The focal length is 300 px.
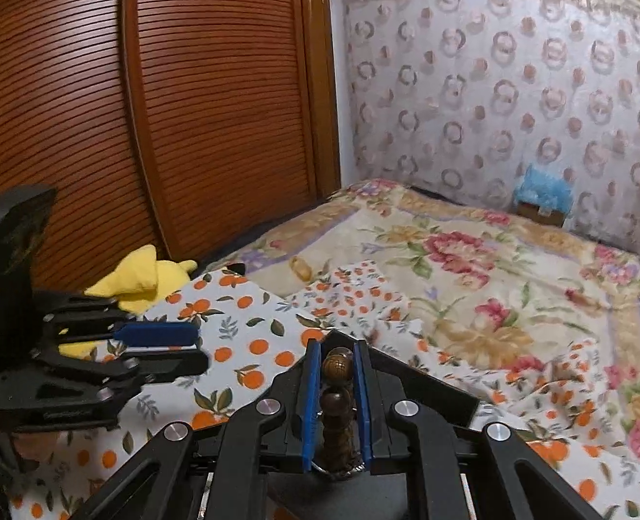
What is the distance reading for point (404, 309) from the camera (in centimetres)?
65.6

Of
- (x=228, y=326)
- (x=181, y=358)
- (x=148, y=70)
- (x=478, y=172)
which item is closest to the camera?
(x=181, y=358)

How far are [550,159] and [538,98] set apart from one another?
38.4 centimetres

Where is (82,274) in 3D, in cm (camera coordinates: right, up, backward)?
(-70.0, -3.0, -67.7)

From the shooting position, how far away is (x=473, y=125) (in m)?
1.558

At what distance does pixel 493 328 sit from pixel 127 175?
3.513ft

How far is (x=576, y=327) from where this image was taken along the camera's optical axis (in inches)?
21.88

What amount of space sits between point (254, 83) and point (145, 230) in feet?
2.060

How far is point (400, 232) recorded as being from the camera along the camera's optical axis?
108.0 cm

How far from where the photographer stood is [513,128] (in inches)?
55.20

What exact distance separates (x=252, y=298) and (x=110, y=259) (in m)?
0.671

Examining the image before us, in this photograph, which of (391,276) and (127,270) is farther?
(391,276)

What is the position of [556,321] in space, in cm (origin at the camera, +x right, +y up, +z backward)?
(61.7, -15.5, -59.1)

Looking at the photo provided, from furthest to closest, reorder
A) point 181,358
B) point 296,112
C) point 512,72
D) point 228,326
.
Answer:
1. point 512,72
2. point 296,112
3. point 228,326
4. point 181,358

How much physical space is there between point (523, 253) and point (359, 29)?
1.841 metres

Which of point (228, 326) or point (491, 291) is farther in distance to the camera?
point (491, 291)

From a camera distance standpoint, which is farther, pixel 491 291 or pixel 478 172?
pixel 478 172

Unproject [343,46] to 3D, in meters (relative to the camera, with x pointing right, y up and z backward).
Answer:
(0.145, 1.564, -1.784)

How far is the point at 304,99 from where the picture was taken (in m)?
1.127

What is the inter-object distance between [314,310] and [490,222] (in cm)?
83.6

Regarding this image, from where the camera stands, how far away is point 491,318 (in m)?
0.649

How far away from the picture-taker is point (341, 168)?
234.2 cm

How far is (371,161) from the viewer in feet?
7.085
